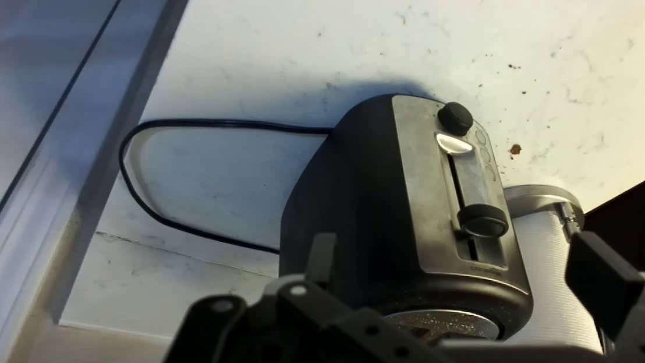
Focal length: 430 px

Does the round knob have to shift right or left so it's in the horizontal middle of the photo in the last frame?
left
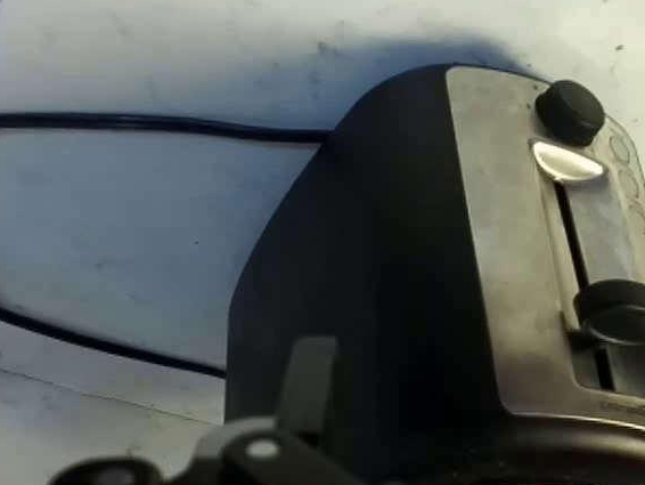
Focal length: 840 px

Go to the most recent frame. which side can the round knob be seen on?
right
